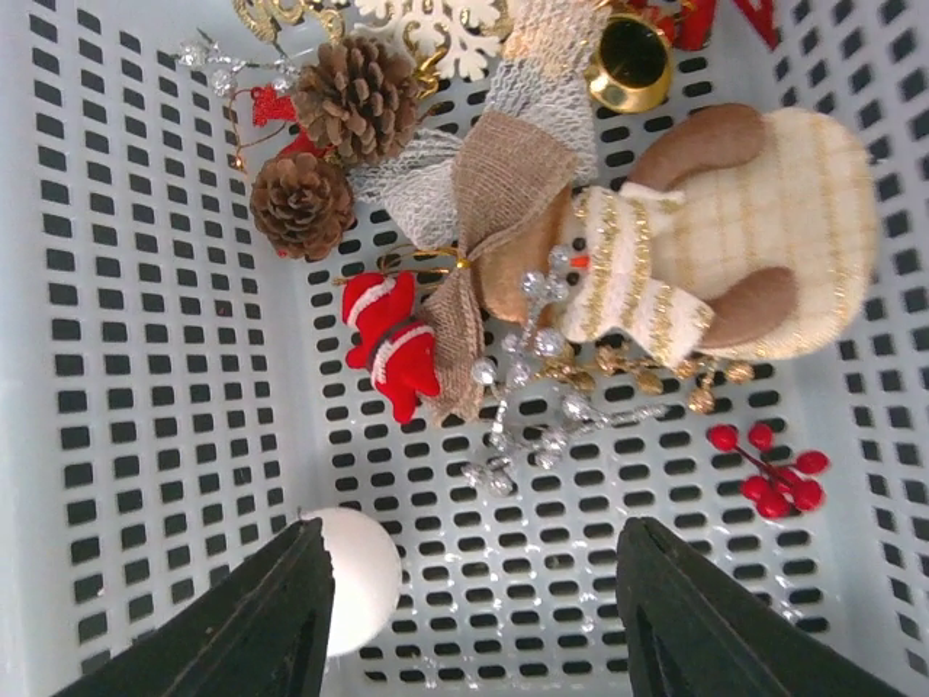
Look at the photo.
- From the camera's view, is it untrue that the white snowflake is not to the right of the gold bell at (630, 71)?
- no
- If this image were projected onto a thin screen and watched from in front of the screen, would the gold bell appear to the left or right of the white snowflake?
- right
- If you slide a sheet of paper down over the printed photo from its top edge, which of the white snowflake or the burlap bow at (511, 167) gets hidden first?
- the white snowflake
